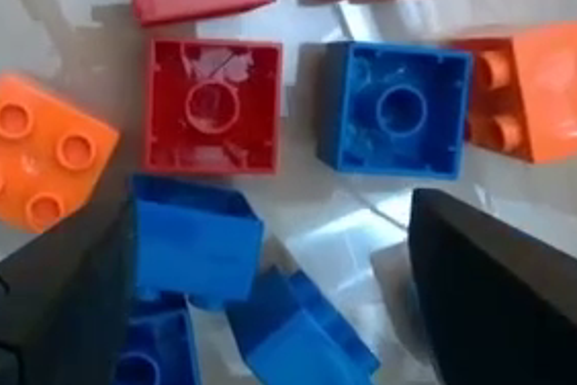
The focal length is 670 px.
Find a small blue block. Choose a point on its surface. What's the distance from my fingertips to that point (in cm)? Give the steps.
Where the fingertips would meet: pixel (275, 211), depth ~ 10.9 cm
Small blue block: pixel (395, 87), depth ~ 16.4 cm
Ahead = object depth - fingertip depth = 16.4 - 10.9 = 5.5 cm
Right of the fingertips ~ 3.5 cm
Down from the fingertips ~ -2.1 cm
Distance = sqrt(ahead**2 + right**2 + down**2) = sqrt(5.5**2 + 3.5**2 + (-2.1)**2) = 6.8 cm
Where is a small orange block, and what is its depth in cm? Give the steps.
Location: (35, 154)
Opposite edges: (2, 219), (62, 100)
Size in the image = sqrt((62 - 2)**2 + (219 - 100)**2) = 133 px
Actual size ~ 3.2 cm
Depth = focal length * actual size / size in the image = 670 * 3.2 / 133 = 16.1 cm
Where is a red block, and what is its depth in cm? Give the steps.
Location: (213, 76)
Opposite edges: (210, 173), (216, 42)
Size in the image = sqrt((216 - 210)**2 + (173 - 42)**2) = 131 px
Actual size ~ 3.1 cm
Depth = focal length * actual size / size in the image = 670 * 3.1 / 131 = 15.9 cm
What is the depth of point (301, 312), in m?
0.16
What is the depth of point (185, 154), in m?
0.16
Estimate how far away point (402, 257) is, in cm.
19.4
